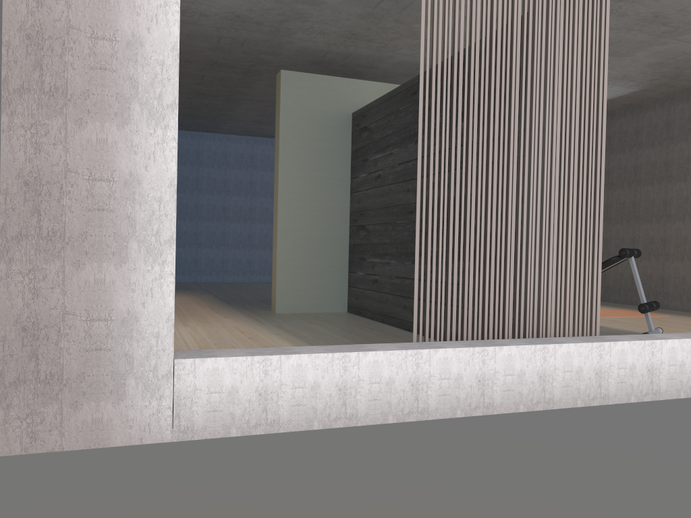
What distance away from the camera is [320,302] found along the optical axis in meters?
6.36

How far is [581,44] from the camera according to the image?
3155 millimetres

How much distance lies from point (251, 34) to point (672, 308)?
608cm

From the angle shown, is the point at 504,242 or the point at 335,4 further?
the point at 335,4

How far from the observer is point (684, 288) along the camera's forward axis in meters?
7.46

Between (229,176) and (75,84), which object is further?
(229,176)

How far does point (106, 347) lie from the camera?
84.7 inches

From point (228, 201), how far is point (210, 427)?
9.25 meters

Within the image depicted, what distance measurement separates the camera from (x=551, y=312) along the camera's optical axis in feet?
10.1

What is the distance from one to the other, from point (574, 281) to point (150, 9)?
94.2 inches

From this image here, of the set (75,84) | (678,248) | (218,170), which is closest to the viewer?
(75,84)

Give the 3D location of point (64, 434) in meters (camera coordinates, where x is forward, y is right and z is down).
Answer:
(2.11, -0.99, 0.62)

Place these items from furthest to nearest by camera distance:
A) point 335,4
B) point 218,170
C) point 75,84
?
point 218,170 → point 335,4 → point 75,84

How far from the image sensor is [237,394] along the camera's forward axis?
2.32 m

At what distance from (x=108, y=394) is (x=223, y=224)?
923 cm

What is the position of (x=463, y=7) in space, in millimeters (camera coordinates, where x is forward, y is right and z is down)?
(2856, 562, -1200)

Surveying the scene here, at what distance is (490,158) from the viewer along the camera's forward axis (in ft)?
9.61

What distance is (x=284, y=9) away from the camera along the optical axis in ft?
17.2

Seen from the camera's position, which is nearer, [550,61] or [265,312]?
[550,61]

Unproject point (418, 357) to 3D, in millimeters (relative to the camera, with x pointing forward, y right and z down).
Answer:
(2591, 317, 425)

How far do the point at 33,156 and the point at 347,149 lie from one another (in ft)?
15.0

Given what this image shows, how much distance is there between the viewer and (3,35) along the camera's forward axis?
2.01 m

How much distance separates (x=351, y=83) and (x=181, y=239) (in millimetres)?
5674
